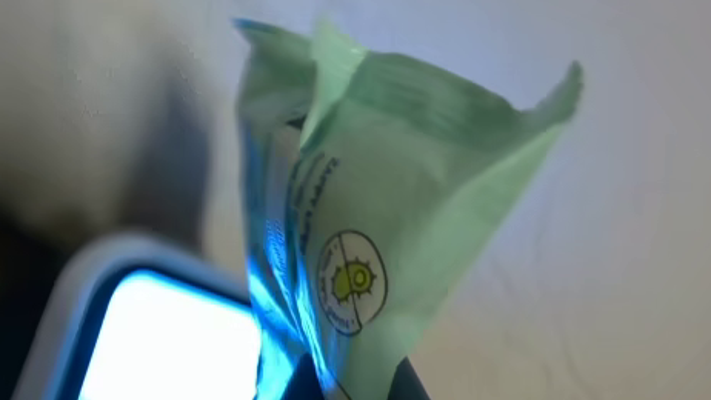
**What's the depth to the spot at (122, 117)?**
around 19.4 cm

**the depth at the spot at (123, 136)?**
around 19.7 cm

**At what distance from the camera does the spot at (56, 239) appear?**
around 20.6 cm

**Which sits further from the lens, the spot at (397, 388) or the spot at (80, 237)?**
the spot at (80, 237)

